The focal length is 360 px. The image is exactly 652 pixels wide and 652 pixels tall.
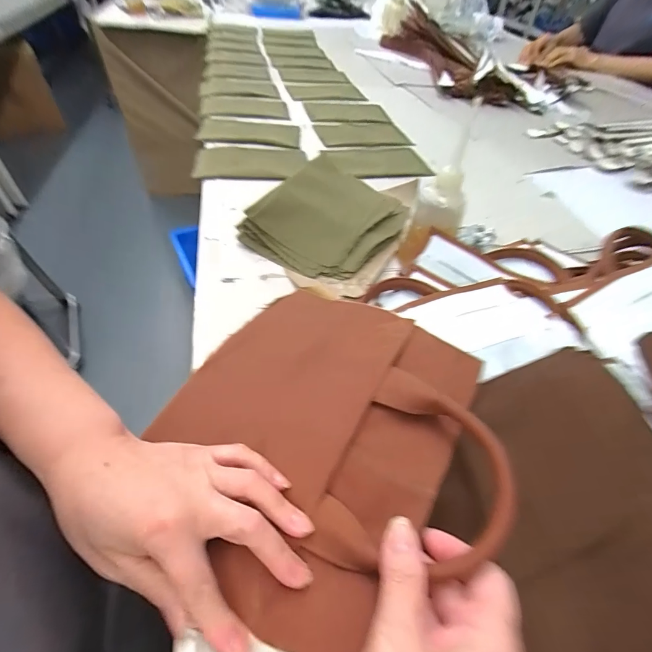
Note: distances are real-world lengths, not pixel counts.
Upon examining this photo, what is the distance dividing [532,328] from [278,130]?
649mm

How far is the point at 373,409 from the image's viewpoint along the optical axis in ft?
0.905

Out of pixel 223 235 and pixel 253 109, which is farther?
pixel 253 109

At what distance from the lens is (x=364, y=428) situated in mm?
268

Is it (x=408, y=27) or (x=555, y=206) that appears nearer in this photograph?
(x=555, y=206)

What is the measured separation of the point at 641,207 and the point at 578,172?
12.5cm

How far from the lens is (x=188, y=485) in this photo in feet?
0.750

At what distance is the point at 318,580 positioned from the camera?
22.4 cm

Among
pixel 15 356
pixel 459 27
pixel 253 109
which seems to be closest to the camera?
pixel 15 356

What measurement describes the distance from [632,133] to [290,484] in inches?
40.90

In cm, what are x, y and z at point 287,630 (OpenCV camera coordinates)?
(-2.2, 17.9, 21.2)

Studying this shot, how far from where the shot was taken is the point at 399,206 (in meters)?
0.546

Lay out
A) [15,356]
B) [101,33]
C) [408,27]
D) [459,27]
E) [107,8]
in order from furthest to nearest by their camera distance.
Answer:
[107,8], [101,33], [459,27], [408,27], [15,356]

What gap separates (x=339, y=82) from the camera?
1.047 meters

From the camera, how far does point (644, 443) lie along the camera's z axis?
0.285 metres

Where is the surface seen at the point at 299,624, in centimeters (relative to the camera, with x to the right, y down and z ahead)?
(-1.6, 17.6, 21.2)

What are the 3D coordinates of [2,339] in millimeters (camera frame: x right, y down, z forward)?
(-238, 10, 264)

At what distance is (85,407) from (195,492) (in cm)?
10.3

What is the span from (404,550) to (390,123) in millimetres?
879

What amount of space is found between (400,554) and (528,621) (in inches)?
3.93

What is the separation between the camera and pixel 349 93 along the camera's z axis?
39.36 inches

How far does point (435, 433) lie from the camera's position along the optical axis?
0.873 ft

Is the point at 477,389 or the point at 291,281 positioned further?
the point at 291,281
